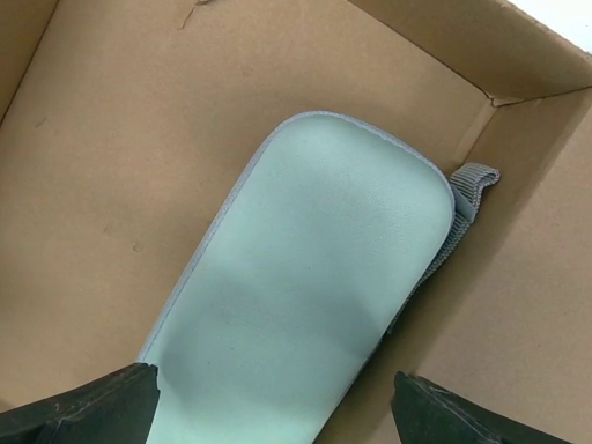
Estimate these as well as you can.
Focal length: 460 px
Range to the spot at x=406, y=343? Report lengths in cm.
About 15.7 cm.
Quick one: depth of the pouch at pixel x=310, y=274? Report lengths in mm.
Roughly 135 mm from the viewpoint.
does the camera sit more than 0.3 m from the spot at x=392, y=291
no
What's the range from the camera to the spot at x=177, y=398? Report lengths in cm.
About 14.3 cm.
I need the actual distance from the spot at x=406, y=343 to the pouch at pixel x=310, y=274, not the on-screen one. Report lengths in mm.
The distance is about 47 mm.
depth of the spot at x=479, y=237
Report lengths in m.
0.148 m.
